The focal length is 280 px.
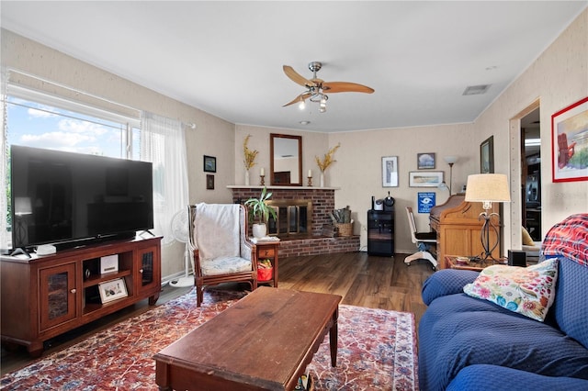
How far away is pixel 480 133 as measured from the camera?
4500mm

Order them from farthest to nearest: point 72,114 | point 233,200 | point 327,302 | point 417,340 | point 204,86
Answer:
point 233,200
point 204,86
point 72,114
point 417,340
point 327,302

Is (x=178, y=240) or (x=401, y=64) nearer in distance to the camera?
(x=401, y=64)

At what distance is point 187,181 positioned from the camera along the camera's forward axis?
3869mm

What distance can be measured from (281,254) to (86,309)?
3144mm

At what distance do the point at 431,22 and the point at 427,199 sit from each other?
12.1ft

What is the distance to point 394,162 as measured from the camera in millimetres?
5410

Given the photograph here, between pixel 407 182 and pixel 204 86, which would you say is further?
pixel 407 182

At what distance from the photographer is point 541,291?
1.53 meters

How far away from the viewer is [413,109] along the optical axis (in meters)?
4.27

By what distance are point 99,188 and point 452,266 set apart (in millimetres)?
3156

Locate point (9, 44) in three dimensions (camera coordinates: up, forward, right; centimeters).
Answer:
(115, 216, -216)

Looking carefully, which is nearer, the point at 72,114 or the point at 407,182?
the point at 72,114

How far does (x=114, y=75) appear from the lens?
2953 millimetres

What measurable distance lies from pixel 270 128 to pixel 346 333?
402 centimetres

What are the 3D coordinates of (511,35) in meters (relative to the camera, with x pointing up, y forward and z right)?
(1.27, 2.25, 1.72)

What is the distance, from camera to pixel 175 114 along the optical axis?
12.3 feet

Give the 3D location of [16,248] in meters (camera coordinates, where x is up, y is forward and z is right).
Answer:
(-0.38, 2.02, -1.98)

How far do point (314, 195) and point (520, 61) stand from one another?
144 inches

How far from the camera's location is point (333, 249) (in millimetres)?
5398

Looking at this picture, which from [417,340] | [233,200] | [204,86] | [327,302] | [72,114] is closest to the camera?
[327,302]

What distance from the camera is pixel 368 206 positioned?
560cm

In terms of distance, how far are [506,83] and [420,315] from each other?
277 centimetres
